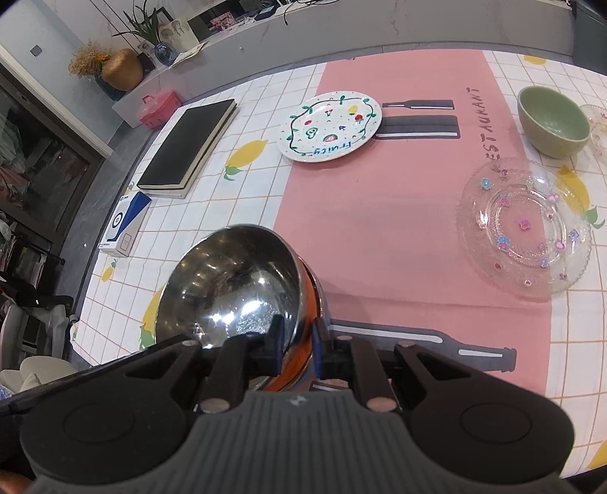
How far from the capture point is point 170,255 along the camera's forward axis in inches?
15.14

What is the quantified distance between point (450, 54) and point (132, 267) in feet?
2.145

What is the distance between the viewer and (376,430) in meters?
0.047

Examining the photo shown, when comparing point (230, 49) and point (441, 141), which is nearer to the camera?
point (441, 141)

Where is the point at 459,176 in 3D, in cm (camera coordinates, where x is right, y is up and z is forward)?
(17.2, 8.5, 26.1)

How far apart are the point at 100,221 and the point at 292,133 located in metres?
1.712

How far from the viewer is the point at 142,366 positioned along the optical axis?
7.1 centimetres

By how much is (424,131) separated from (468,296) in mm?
209

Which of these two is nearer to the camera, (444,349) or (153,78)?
(444,349)

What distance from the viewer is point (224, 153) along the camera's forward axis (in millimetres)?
438

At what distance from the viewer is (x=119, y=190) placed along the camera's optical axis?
1.566 m

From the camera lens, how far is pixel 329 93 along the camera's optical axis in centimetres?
38.3

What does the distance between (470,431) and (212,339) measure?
17.4 centimetres

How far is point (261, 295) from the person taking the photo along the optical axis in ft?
0.620

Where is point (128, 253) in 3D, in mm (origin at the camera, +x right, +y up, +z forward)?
(-299, 5, 436)

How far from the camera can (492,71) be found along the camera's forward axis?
0.299 meters

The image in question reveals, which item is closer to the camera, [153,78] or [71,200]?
[153,78]

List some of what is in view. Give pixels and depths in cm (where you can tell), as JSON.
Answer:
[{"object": "green ceramic bowl", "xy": [552, 122]}, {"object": "pink table runner", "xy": [398, 213], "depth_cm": 27.4}, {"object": "clear glass plate", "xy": [526, 232]}, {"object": "white painted plate", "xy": [329, 127], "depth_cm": 35.7}]
